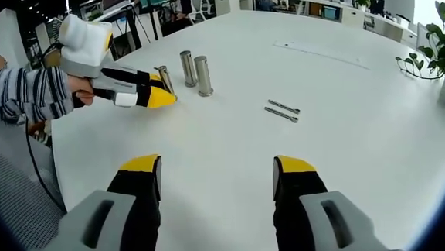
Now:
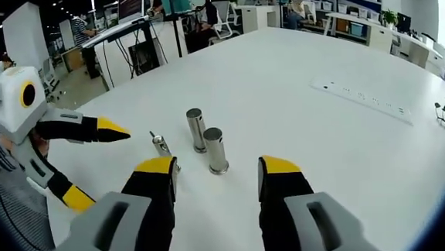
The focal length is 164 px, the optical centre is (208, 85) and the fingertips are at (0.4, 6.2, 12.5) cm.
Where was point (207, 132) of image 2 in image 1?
[196, 59]
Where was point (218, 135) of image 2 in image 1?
[203, 58]
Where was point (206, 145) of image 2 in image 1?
[195, 78]
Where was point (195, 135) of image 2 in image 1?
[187, 75]
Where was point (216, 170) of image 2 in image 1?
[204, 92]
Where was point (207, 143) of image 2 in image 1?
[196, 73]
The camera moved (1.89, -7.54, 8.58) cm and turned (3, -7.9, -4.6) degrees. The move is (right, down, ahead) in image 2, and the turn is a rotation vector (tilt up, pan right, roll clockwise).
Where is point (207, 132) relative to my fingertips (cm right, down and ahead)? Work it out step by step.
Match in image 1: (196, 59)
Lens distortion: small
Without the rotation = (196, 59) rotated by (-3, 7.9, 4.6) degrees = (220, 68)
Disparity in y = 68 - 132 = -64 px
Pixels from centre = 68 - 85 = -17 px
Depth = (focal length * move down - pixels from centre * move ahead) / disparity = (164 * (-7.54) - (-17) * 8.58) / (-64) = (-1236.56 - (-145.86)) / (-64) = -1090.7 / (-64) = 17.0 cm
Right of the camera = (x - centre x) * depth / focal length = (207 - 208) * 17.0 / 164 = -0.1 cm
Down from the camera = (y - centre y) * depth / focal length = (132 - 85) * 17.0 / 164 = 4.9 cm
From the fingertips = (right, down, depth) - fingertips = (-0.1, 4.9, 17.0) - (0.4, 6.2, 12.5) = (-0.5, -1.3, 4.5) cm
If I closed now, would that point be between the fingertips? no
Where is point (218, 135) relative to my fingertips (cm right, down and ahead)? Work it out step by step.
Match in image 1: (203, 58)
Lens distortion: small
Without the rotation = (203, 58) rotated by (-3, 7.9, 4.6) degrees = (227, 67)
Disparity in y = 67 - 135 = -68 px
Pixels from centre = 67 - 85 = -18 px
Depth = (focal length * move down - pixels from centre * move ahead) / disparity = (164 * (-7.54) - (-18) * 8.58) / (-68) = (-1236.56 - (-154.44)) / (-68) = -1082.12 / (-68) = 15.9 cm
Right of the camera = (x - centre x) * depth / focal length = (218 - 208) * 15.9 / 164 = 1.0 cm
Down from the camera = (y - centre y) * depth / focal length = (135 - 85) * 15.9 / 164 = 4.8 cm
From the fingertips = (right, down, depth) - fingertips = (1.0, 4.8, 15.9) - (0.4, 6.2, 12.5) = (0.6, -1.4, 3.4) cm
If I closed now, would that point be between the fingertips? no
